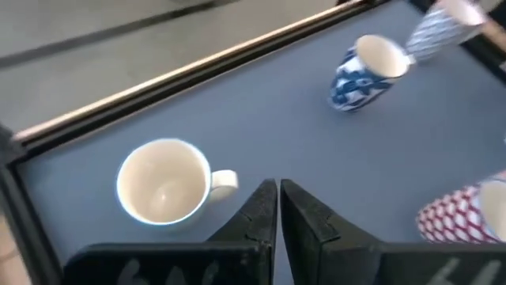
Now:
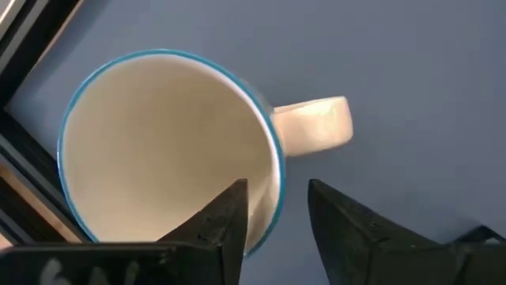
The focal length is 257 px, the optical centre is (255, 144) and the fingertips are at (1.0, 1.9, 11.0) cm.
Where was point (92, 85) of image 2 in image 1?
[136, 153]
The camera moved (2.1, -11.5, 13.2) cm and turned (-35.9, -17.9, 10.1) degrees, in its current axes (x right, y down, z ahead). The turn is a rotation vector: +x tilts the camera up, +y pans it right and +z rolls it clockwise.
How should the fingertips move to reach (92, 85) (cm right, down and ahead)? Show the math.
In image 1: (136, 153)
Lens distortion: small
With the camera's turn undone = (136, 153) rotated by (35.9, 17.9, -10.1) degrees = (202, -4)
Disparity in x = 202 - 92 = 110 px
Pixels from centre = 202 - 255 = -53 px
Depth = (focal length * move right - pixels from centre * move ahead) / disparity = (257 * 2.1 - (-53) * 13.2) / 110 = (539.7 - (-699.6)) / 110 = 1239.3 / 110 = 11.3 cm
Right of the camera = (x - centre x) * depth / focal length = (92 - 255) * 11.3 / 257 = -7.2 cm
Down from the camera = (y - centre y) * depth / focal length = (85 - 144) * 11.3 / 257 = -2.6 cm
Offset = (right, down, depth) - fingertips = (-7.2, -2.6, 11.3) - (1.0, 1.9, 11.0) = (-8.2, -4.5, 0.3) cm
Would the fingertips close on that exact spot? no
